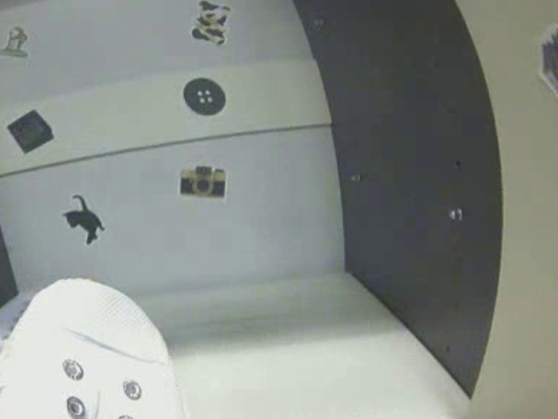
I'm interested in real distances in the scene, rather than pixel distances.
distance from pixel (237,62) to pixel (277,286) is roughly 9.7 in
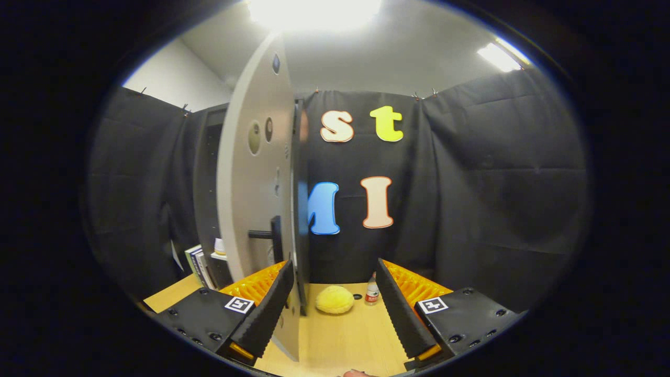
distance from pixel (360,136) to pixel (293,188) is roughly 22.6 in
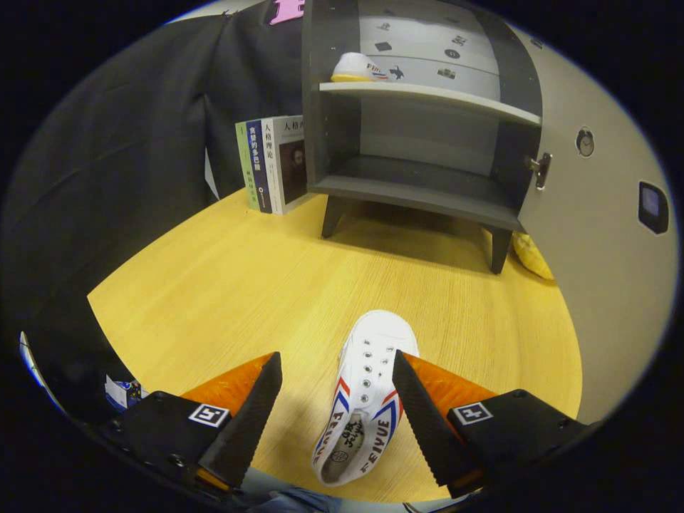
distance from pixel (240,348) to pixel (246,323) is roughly 1.6 in
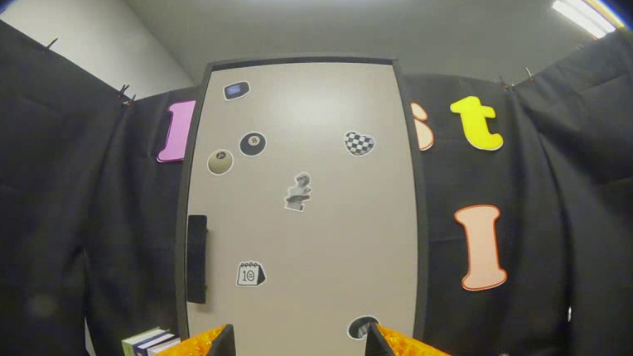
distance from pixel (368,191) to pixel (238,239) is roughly 8.2 in
